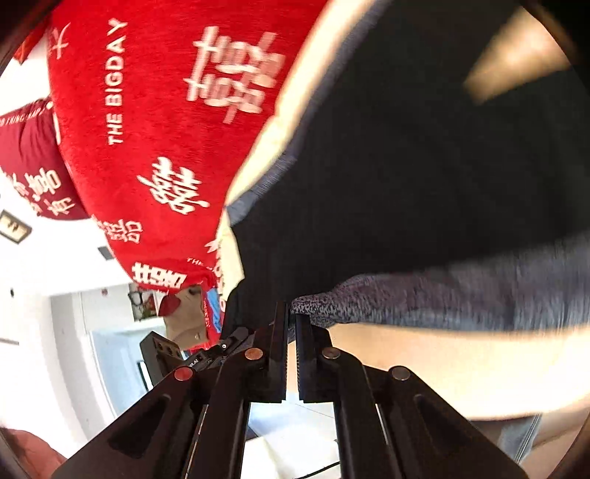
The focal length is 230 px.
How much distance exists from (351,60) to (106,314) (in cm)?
345.4

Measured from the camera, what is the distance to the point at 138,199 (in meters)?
0.543

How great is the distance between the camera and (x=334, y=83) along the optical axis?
0.202m

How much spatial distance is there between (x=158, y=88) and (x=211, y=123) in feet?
0.409

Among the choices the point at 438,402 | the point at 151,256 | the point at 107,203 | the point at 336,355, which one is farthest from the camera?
the point at 151,256

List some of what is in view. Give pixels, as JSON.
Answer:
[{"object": "doorway", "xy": [73, 313]}]

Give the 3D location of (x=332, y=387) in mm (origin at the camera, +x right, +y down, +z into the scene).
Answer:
(14, 48, 68)

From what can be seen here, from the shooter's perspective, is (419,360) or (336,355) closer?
(336,355)

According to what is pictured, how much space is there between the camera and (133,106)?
0.286 meters

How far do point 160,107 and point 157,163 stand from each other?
154 mm

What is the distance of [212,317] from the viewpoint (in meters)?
1.016

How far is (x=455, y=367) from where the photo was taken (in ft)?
0.386

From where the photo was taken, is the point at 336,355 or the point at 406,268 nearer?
the point at 336,355

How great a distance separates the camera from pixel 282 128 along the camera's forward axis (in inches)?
13.45

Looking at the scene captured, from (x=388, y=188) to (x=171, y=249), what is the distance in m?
0.864

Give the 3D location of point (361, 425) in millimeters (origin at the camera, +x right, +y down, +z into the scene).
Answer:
(19, 47, 45)

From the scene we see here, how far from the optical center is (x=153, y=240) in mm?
759

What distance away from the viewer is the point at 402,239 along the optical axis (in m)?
0.168
